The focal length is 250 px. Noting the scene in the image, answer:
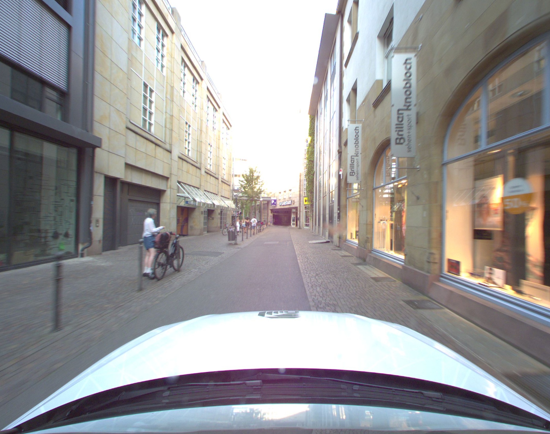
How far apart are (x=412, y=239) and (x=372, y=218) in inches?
130

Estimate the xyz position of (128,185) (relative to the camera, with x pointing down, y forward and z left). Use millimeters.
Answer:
(-1559, 12472, 7251)

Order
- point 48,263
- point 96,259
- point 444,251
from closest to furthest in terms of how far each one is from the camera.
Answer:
point 444,251, point 48,263, point 96,259

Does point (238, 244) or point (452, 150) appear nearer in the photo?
point (452, 150)

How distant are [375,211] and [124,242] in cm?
1147

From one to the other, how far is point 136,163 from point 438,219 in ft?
41.1

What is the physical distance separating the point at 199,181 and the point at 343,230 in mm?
13099

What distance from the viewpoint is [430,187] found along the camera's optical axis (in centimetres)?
480

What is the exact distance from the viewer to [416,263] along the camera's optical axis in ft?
17.2

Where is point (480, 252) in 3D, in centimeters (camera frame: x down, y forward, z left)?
(65, 471, -387)

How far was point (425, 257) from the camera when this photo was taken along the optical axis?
15.9ft

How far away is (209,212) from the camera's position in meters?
26.0

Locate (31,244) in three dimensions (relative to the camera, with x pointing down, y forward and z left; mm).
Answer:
(961, 8840, 8573)

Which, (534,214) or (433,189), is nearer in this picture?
(534,214)

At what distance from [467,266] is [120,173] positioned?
1222 cm

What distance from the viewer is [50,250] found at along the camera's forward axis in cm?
880

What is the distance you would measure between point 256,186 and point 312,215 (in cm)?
1003

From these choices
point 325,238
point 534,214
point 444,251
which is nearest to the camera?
point 534,214

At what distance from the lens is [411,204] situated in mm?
5467

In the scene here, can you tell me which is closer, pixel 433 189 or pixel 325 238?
pixel 433 189

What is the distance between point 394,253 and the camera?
723 centimetres

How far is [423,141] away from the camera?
198 inches

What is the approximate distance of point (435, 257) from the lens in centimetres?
471
